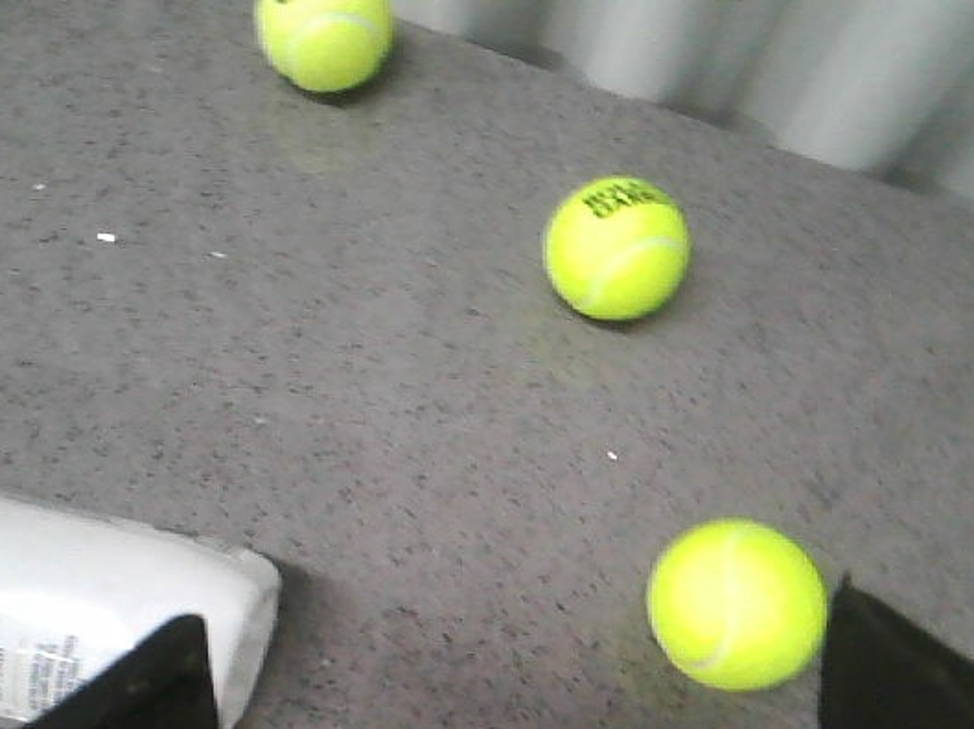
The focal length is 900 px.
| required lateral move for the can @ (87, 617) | left |
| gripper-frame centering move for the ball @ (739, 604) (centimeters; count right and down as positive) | [8.2, 11.0] |
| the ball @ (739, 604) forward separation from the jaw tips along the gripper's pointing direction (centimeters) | 19.2 |
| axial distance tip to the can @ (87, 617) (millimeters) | 149 |
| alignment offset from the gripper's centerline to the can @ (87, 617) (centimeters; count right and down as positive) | [-13.5, 8.8] |
